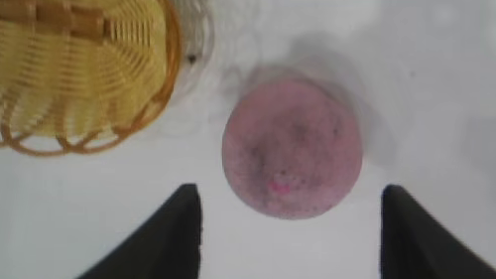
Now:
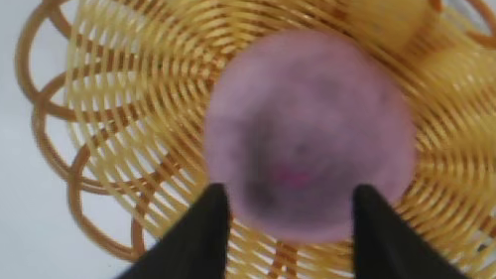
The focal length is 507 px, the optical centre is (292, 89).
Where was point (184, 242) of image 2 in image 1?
on the gripper
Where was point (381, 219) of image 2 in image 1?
on the gripper
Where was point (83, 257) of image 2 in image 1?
out of view
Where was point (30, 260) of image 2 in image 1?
out of view
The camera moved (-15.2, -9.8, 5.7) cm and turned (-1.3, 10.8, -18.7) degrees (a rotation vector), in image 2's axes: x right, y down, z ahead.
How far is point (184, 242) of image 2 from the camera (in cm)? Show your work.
Match in image 1: it moves with the camera, so can't triangulate
Estimated depth ~ 9.2 cm
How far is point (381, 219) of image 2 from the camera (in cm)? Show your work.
Match in image 1: it moves with the camera, so can't triangulate
Estimated depth ~ 10.2 cm
